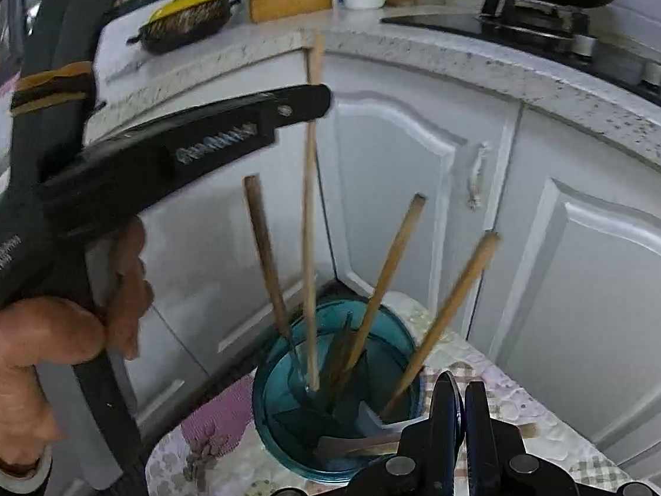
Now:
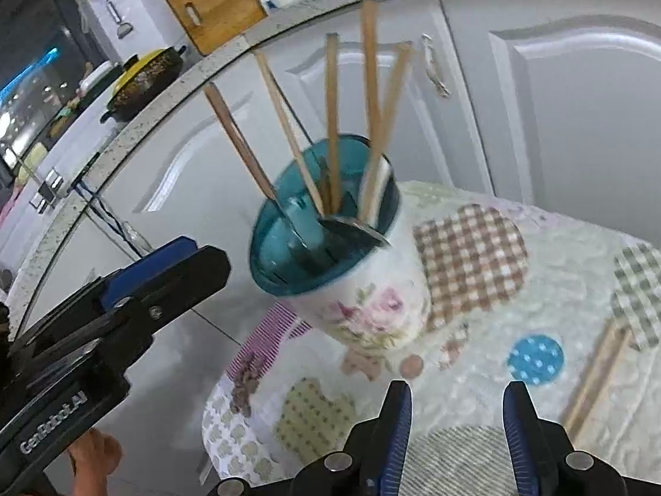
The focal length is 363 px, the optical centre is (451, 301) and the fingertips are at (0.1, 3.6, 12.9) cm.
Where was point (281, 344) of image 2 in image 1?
[246, 431]
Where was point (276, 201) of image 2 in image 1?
[288, 338]
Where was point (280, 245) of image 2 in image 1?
[282, 382]
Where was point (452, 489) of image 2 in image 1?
out of view
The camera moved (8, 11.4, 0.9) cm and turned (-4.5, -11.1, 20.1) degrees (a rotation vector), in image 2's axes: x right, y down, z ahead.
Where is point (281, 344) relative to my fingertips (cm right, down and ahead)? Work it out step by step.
In image 1: (246, 431)
Lens distortion: too large to triangulate
Depth ~ 33.3 cm
Right of the camera ~ -17.0 cm
Down from the camera ~ 4.3 cm
From the fingertips = (right, down, depth) - fingertips = (-17.0, 4.3, 33.3) - (0.1, 3.6, 12.9) = (-17.1, 0.7, 20.4) cm
Between the fingers? no
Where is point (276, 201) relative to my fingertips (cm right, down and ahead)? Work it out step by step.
In image 1: (288, 338)
Lens distortion: too large to triangulate
Depth ~ 24.6 cm
Right of the camera ~ -13.3 cm
Down from the camera ~ -7.6 cm
From the fingertips = (right, down, depth) - fingertips = (-13.3, -7.6, 24.6) - (0.1, 3.6, 12.9) = (-13.4, -11.2, 11.7) cm
Between the fingers? no
